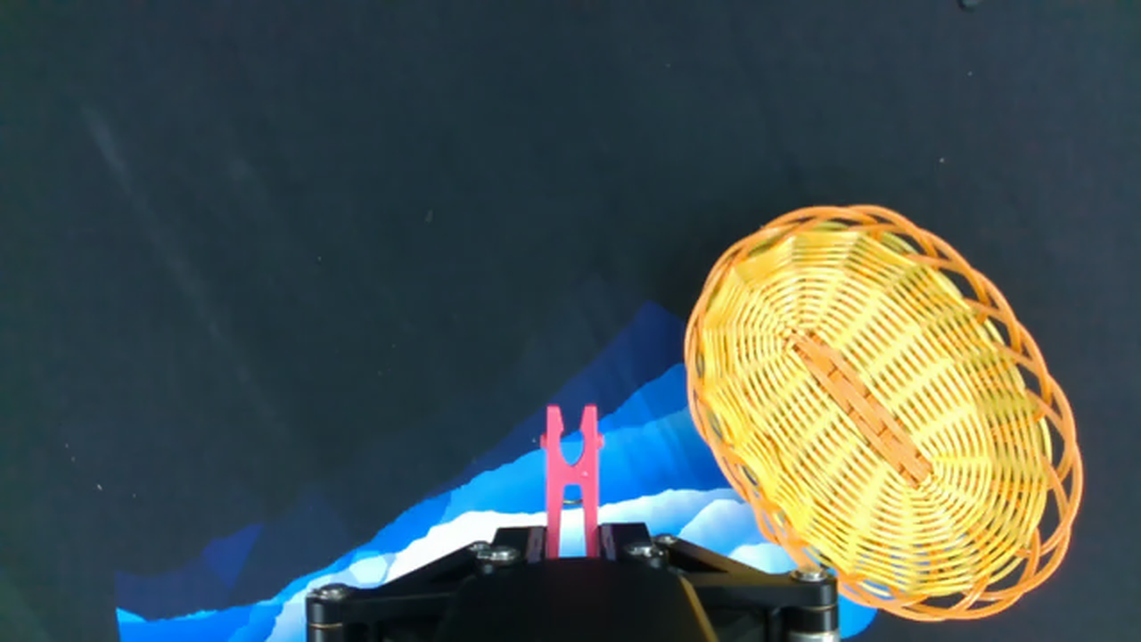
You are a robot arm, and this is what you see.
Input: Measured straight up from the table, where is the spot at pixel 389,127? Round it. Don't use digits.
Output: zero inches
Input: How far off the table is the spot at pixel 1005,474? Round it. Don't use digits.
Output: one inch
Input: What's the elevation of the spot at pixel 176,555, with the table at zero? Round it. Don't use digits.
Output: zero inches
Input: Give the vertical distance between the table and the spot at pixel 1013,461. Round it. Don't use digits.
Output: one inch
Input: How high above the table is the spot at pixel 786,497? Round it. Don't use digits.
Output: one inch
